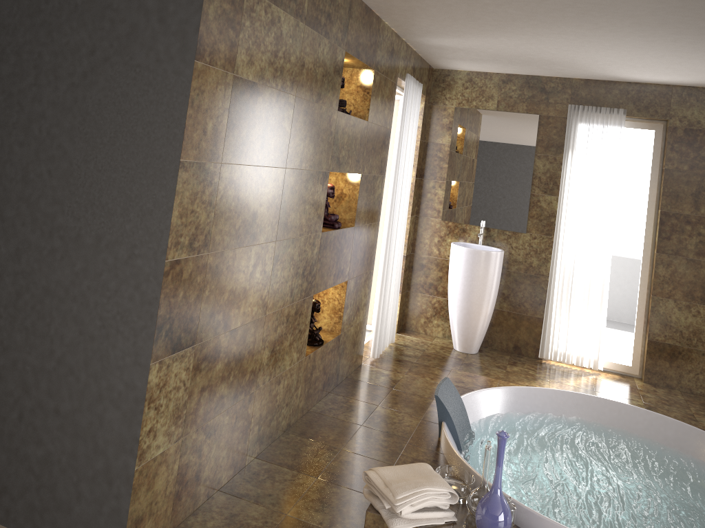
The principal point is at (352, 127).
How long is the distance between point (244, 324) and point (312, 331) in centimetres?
108

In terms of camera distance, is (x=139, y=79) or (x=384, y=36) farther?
(x=384, y=36)

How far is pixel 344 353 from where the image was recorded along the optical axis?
4.06 meters

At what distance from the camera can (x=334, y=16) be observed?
10.8 feet

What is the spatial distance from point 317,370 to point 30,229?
1.98 metres

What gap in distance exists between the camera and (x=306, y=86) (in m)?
3.03

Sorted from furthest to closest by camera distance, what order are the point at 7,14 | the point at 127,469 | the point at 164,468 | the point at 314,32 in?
the point at 314,32
the point at 7,14
the point at 164,468
the point at 127,469

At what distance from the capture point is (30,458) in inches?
86.2

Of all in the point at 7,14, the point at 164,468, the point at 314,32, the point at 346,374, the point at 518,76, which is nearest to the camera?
the point at 164,468

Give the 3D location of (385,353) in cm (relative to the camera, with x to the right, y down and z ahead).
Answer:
(27, 183, 482)

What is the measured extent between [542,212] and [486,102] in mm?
1110

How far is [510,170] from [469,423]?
8.34ft

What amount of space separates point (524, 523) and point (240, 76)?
2.13m

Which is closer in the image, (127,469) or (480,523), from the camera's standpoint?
(127,469)

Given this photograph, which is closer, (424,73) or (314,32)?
(314,32)

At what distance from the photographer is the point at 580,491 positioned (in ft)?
9.27

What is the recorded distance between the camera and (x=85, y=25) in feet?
7.56

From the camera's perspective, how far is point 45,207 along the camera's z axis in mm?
2281

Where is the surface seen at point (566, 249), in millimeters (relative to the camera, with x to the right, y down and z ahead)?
(1854, 1059, 5162)

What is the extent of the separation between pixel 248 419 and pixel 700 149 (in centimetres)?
417

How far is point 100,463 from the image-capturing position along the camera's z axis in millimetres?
2088

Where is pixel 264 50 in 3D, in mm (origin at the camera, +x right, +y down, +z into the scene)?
(-382, -335, 2592)

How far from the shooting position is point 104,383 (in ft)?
6.94
